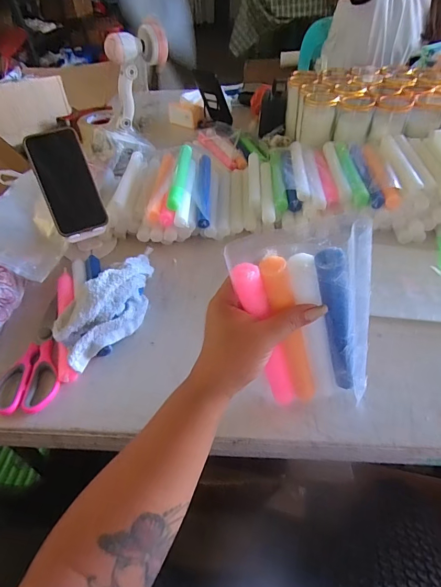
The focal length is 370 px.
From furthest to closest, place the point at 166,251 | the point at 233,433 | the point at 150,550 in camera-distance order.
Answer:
the point at 166,251, the point at 233,433, the point at 150,550

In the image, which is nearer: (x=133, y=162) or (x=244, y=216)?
(x=244, y=216)

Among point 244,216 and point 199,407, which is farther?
point 244,216

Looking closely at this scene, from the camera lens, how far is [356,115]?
77.5cm

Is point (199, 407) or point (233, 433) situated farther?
point (233, 433)

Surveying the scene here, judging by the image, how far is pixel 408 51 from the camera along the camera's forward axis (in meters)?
1.304

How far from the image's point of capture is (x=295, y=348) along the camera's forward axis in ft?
1.188

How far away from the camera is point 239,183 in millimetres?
746

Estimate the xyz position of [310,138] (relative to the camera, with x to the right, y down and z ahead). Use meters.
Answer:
(0.196, -0.335, 0.800)

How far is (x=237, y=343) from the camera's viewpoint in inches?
12.12

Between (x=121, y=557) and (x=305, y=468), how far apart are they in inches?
20.76

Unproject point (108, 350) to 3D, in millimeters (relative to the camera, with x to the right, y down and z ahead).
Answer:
(-148, 76, 488)

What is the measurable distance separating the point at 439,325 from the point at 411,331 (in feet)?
0.129

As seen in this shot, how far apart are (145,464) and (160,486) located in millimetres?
20

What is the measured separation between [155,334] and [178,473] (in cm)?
24.6

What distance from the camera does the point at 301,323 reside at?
1.022 feet

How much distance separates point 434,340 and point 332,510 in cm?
57.1

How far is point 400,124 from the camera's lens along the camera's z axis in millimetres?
760

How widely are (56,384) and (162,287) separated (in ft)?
0.688

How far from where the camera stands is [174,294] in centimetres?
58.3

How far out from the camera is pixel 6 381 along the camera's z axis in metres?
0.469

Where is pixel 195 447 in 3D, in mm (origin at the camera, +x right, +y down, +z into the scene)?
(-21, 128, 307)

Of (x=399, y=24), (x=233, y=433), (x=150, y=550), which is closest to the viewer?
(x=150, y=550)
